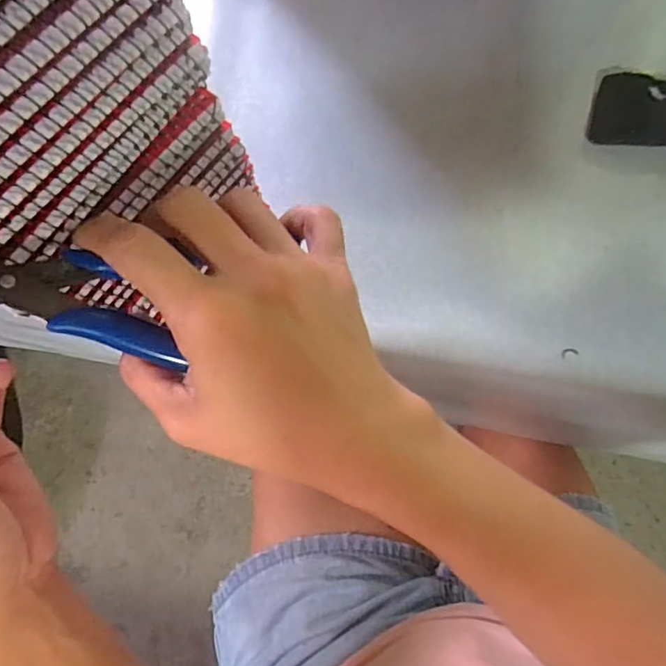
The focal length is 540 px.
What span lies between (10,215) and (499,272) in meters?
0.282

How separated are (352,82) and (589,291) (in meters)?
0.225

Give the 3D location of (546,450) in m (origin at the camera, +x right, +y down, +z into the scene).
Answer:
(0.202, 0.112, 0.514)

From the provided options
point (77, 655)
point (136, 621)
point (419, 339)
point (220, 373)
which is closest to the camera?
point (220, 373)

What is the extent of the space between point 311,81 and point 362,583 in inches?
15.49

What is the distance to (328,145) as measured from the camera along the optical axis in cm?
39.3

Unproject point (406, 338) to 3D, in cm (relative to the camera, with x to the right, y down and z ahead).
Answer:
(4.8, 0.4, 35.1)

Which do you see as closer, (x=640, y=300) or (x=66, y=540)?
(x=640, y=300)

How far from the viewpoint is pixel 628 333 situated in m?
0.347

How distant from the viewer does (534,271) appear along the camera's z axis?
1.184 feet

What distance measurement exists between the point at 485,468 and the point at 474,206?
21.9 cm

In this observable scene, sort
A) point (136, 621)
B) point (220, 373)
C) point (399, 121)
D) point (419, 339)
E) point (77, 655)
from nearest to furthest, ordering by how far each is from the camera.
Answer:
1. point (220, 373)
2. point (77, 655)
3. point (419, 339)
4. point (399, 121)
5. point (136, 621)

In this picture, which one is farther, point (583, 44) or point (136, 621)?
point (136, 621)

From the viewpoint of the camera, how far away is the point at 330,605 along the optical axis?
0.424m

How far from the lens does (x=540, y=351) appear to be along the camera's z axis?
344 mm

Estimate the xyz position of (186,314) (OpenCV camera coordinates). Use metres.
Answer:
(-0.046, -0.006, 0.169)

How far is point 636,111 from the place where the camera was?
386mm

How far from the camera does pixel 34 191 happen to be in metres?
0.192

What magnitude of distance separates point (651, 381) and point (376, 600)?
0.261 m

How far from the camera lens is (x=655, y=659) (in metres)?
0.213

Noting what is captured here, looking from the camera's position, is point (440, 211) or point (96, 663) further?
point (440, 211)

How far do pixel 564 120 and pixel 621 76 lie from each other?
5.0 cm

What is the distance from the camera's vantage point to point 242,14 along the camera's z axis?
0.421 meters
